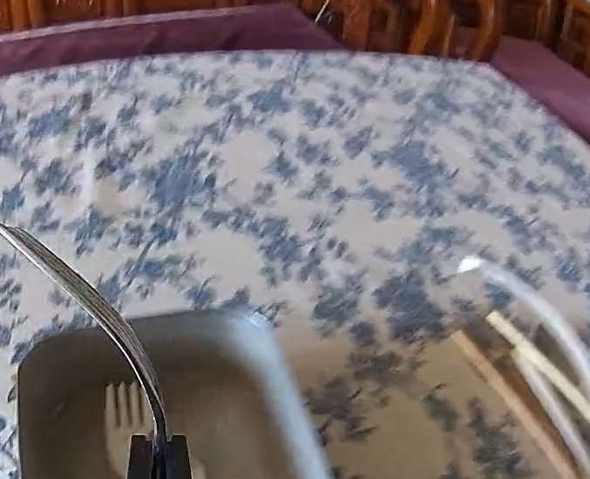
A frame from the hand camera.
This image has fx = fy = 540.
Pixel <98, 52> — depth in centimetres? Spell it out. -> ninety-four centimetres
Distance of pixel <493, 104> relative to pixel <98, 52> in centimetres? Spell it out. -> seventy centimetres
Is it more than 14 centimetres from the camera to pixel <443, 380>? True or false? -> true
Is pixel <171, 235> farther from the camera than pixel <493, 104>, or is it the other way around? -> pixel <493, 104>
